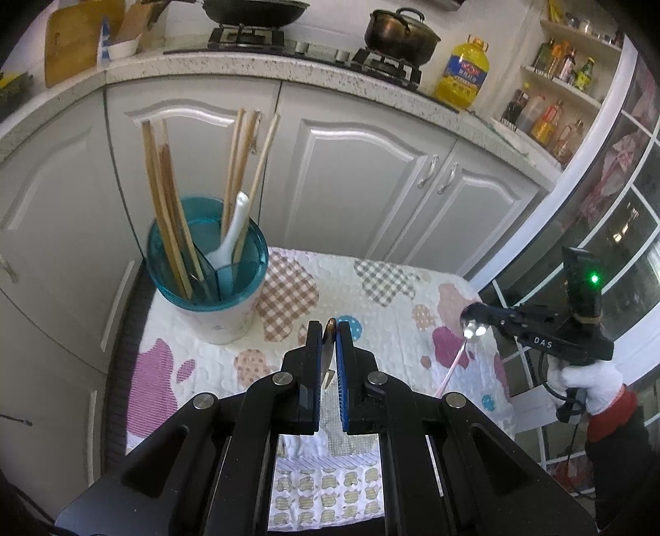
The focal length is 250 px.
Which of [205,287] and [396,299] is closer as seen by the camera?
[205,287]

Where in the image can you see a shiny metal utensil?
[453, 363]

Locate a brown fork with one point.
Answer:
(328, 354)

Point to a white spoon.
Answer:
[231,235]

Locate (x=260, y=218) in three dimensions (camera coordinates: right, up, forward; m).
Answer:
(-0.191, 0.149, 0.710)

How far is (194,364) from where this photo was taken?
10.32 inches

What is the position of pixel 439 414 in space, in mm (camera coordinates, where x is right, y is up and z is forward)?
(35, -45, 65)

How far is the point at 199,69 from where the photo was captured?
0.335m

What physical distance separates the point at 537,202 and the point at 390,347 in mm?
845

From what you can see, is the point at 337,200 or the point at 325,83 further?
the point at 337,200

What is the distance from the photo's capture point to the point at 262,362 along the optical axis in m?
0.290

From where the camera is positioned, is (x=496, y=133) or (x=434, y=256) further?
(x=434, y=256)

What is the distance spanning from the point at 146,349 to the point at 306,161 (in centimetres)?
51.6

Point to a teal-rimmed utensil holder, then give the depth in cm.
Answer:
(208, 268), 26.2 cm

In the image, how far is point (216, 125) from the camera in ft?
1.529

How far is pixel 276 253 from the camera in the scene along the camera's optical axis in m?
0.395

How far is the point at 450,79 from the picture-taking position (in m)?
0.705

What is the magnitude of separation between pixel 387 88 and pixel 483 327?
469 millimetres

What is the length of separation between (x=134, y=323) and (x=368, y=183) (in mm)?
867

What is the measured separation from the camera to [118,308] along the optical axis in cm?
61.0

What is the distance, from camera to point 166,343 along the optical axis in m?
0.265
